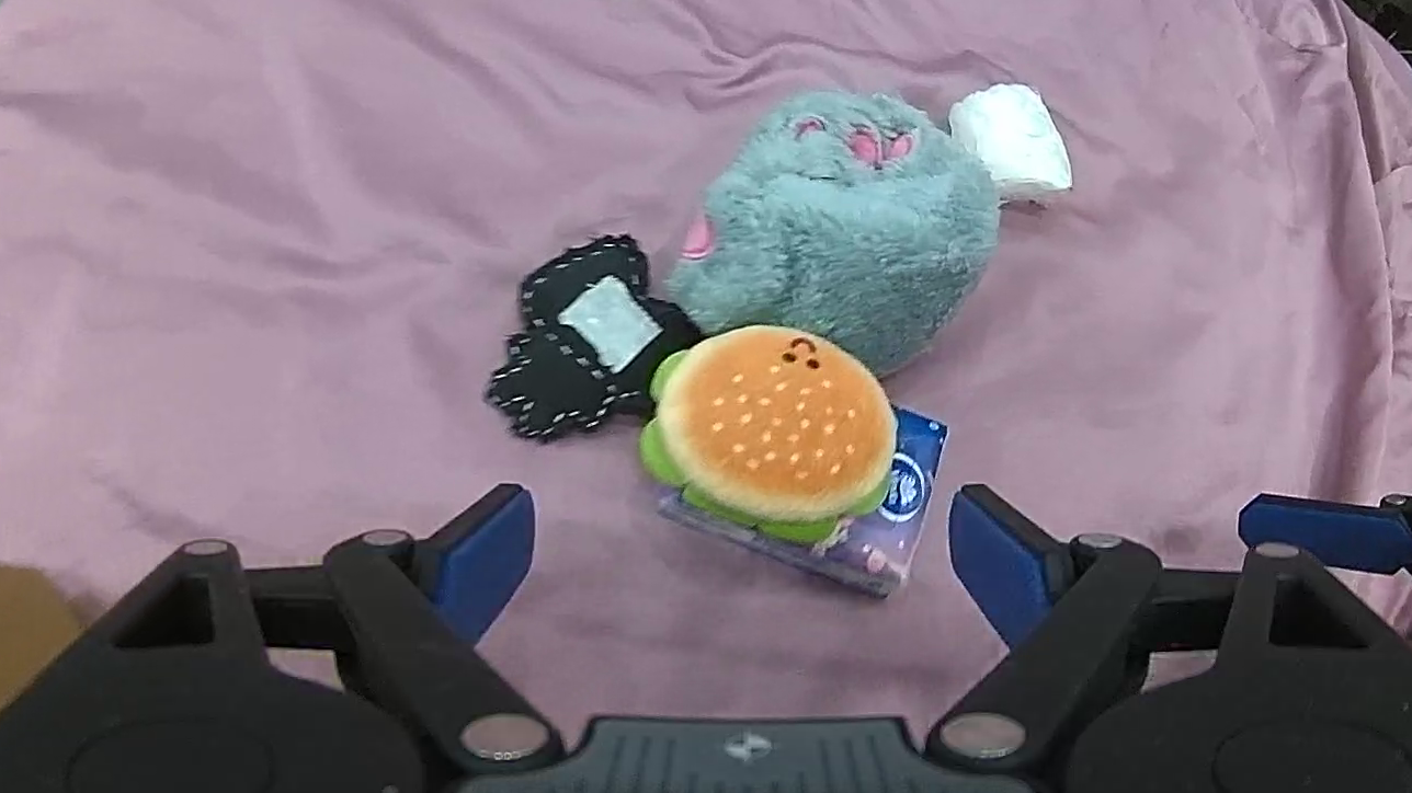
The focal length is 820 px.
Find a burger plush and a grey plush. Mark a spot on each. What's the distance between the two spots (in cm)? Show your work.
Burger plush: pixel (774, 431), depth: about 19.5 cm
Grey plush: pixel (853, 228), depth: about 21.6 cm
Difference in the image plane: about 5.5 cm
Depth difference = 21.6 - 19.5 = 2.1 cm
Total distance = sqrt(difference in the image plane^2 + depth difference^2) = sqrt(5.5^2 + 2.1^2) = 5.9 cm
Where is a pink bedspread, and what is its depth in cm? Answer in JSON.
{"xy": [311, 79], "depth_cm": 26.3}
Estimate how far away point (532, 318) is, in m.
0.24
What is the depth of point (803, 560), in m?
0.22
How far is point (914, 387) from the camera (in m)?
0.26
